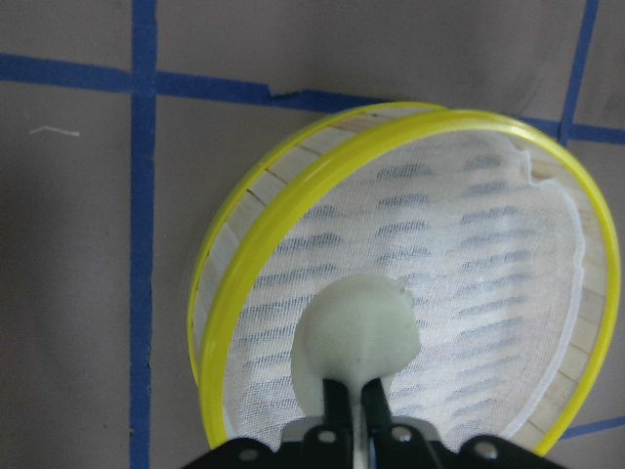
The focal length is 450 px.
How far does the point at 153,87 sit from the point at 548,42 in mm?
218

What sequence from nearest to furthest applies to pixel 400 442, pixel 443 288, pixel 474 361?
pixel 400 442 < pixel 443 288 < pixel 474 361

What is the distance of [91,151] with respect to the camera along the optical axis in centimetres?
19.2

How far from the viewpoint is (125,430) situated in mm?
232

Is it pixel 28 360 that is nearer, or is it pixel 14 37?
pixel 14 37

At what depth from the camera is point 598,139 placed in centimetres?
29.3

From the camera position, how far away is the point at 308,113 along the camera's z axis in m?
0.220

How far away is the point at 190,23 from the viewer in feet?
0.629

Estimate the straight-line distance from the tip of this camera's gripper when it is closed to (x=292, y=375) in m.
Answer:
0.023

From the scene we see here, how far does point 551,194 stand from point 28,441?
290mm

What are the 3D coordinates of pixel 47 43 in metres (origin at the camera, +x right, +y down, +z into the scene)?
(-0.106, -0.075, 0.176)

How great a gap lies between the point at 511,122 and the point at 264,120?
0.361 ft

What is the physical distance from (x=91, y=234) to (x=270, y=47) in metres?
0.116

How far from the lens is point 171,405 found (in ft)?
0.777

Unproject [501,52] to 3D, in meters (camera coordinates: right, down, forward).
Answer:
(0.102, -0.100, 0.249)

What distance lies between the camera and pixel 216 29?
0.196 metres

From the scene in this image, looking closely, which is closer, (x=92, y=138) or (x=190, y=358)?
(x=92, y=138)

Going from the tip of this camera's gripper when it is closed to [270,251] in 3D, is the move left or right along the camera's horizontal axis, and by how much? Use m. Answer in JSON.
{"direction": "left", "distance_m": 0.029}

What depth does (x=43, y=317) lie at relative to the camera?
0.203 metres

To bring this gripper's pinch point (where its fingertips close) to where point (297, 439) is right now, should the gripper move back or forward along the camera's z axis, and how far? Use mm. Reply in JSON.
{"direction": "back", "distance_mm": 46}

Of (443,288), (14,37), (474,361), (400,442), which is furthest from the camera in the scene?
(474,361)

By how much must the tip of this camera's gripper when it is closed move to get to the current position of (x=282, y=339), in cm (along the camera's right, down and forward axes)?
(-2.8, -0.7, 5.7)

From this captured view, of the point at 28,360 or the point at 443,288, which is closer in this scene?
the point at 28,360

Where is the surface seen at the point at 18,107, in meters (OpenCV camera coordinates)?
(-0.119, -0.050, 0.178)

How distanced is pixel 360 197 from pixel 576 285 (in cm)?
14.3

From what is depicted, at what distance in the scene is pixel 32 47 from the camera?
6.88 inches

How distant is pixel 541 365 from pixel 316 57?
8.76 inches
